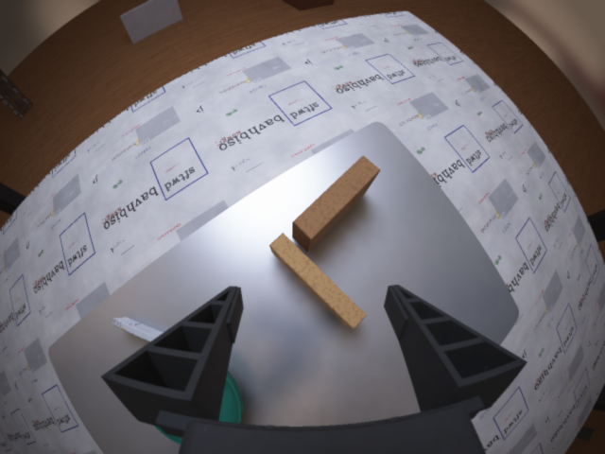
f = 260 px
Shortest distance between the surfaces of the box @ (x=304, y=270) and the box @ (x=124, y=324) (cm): 14
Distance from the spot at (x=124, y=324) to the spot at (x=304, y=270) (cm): 20
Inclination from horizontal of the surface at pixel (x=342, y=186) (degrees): 0
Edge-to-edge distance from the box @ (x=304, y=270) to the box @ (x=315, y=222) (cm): 1
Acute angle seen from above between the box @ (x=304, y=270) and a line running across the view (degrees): 45
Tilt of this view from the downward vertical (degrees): 16
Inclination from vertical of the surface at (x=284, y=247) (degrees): 90
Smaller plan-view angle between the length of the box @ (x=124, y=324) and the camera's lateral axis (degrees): 11
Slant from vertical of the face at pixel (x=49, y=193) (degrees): 90
